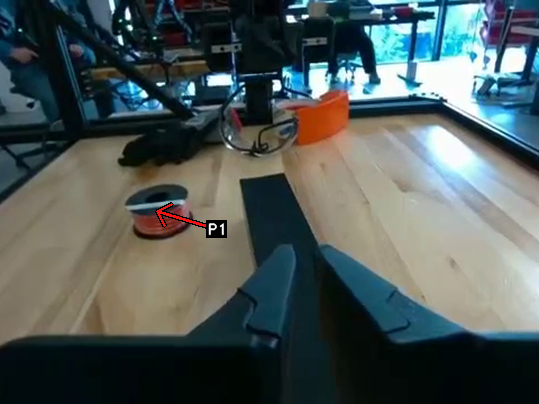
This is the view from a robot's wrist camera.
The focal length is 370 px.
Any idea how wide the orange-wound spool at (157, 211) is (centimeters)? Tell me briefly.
The breadth of the orange-wound spool at (157, 211) is about 5.8 cm.
